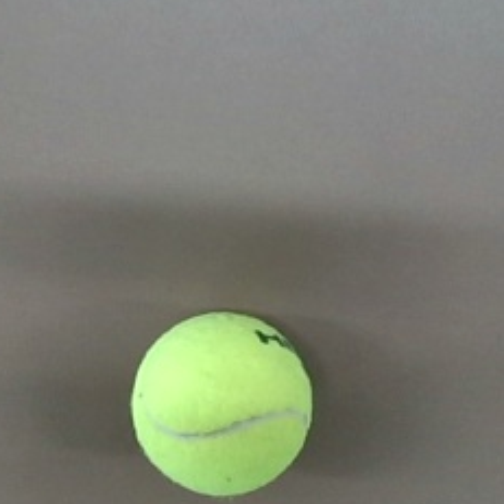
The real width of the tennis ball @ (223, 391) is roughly 6.5 centimetres.
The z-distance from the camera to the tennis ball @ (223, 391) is 29.4 centimetres.
